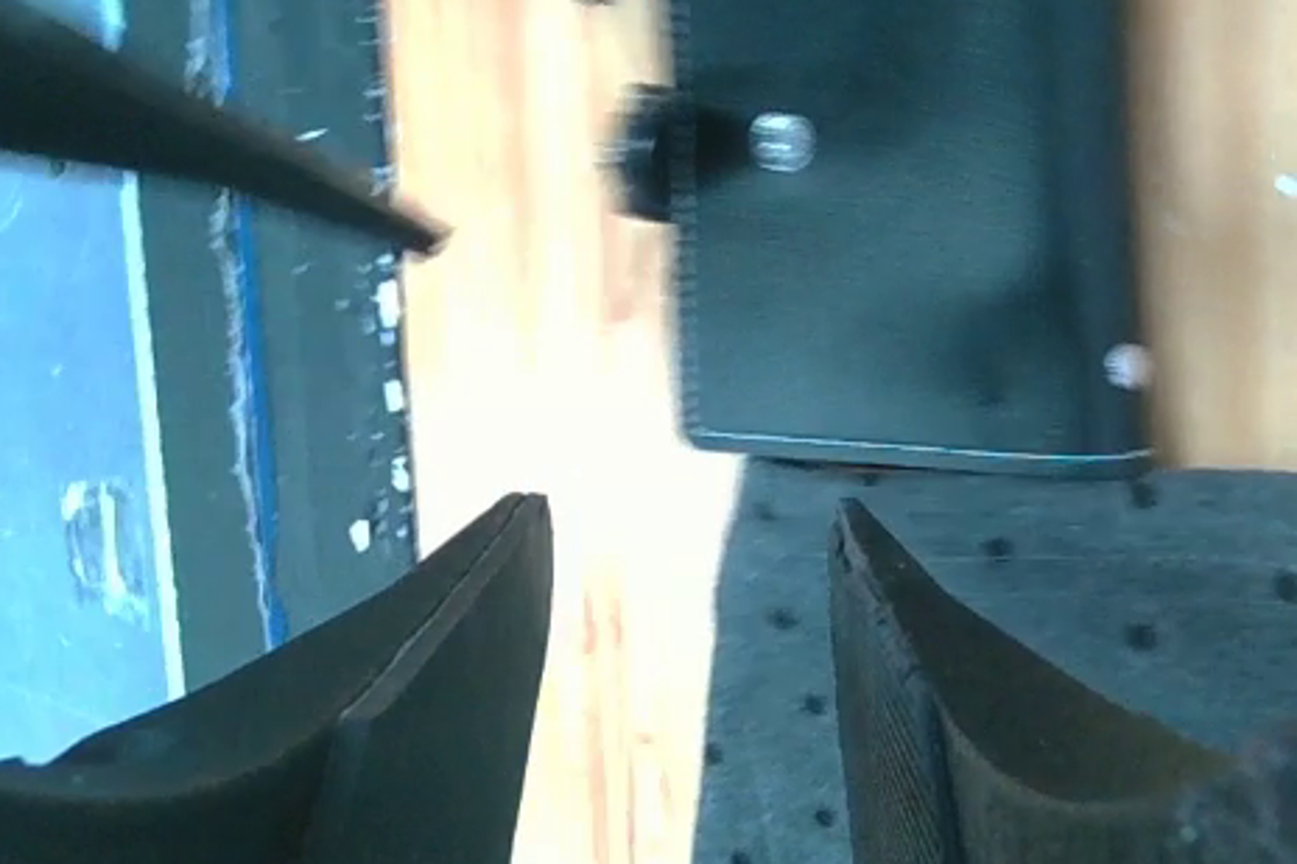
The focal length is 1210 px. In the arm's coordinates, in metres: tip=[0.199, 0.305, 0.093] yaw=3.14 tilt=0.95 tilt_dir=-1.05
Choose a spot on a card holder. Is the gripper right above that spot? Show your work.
Card holder: at (873, 152)
Spot straight below the gripper: (880, 469)
Error right in the picture: about 0.000 m
Error up in the picture: about 0.049 m
Picture right, in the arm's axes = (cos(yaw), sin(yaw)) = (cos(3.14), sin(3.14)) = (-1.000, 0.002)
Picture up, in the arm's axes = (-sin(yaw), cos(yaw)) = (-0.002, -1.000)
Move = error right * picture right + error up * picture up = 0.000 * (-1.000, 0.002) + 0.049 * (-0.002, -1.000) = (0.000, -0.049) m
Target = tip + move = (0.199, 0.305) + (0.000, -0.049) = (0.199, 0.256) m
Length of the move = sqrt(0.000^2 + (-0.049)^2) = 0.049 m
Lined up (within 0.02 m)? 0.049 >= 0.02, so no
